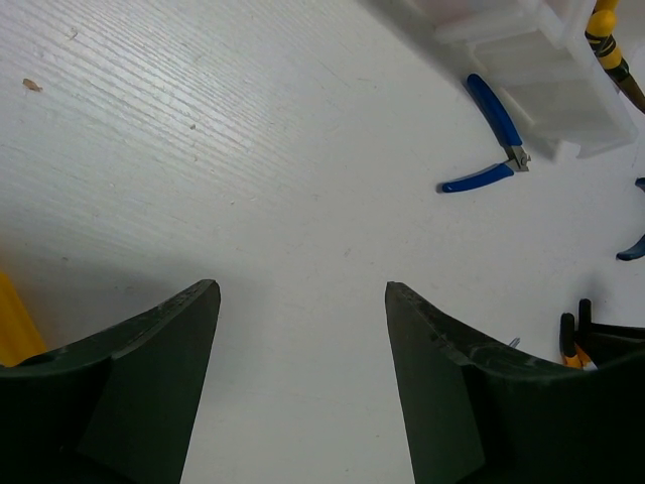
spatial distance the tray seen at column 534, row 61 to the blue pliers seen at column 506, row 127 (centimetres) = 7
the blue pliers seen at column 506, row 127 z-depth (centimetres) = 33
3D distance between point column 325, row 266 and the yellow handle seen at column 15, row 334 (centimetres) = 17
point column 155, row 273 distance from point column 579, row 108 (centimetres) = 32
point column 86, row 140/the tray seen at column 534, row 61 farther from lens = tray seen at column 534, row 61
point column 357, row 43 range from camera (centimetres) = 25
